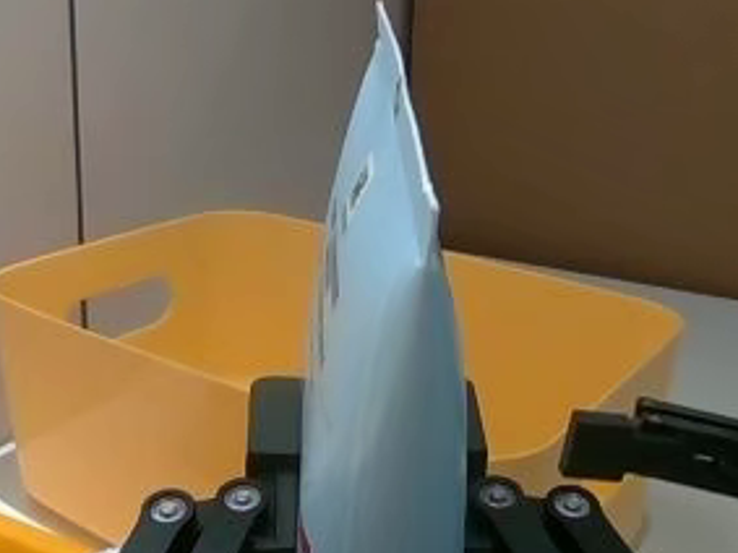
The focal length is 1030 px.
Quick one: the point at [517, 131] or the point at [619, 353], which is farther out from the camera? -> The point at [517, 131], it's more distant.
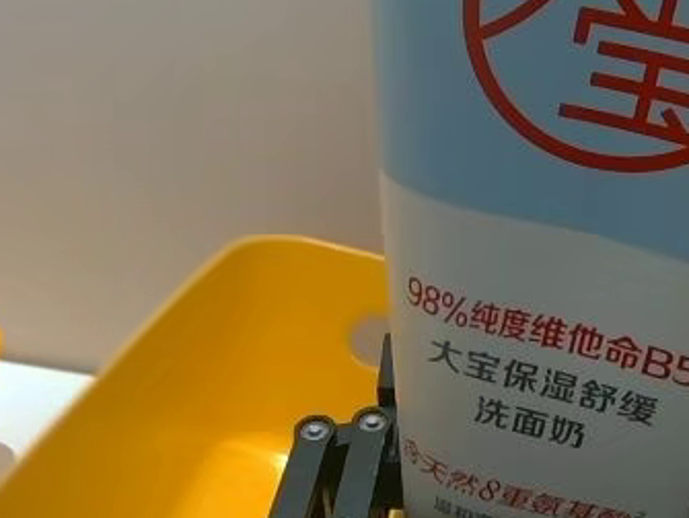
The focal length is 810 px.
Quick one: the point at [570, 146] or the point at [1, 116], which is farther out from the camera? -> The point at [1, 116], it's more distant.
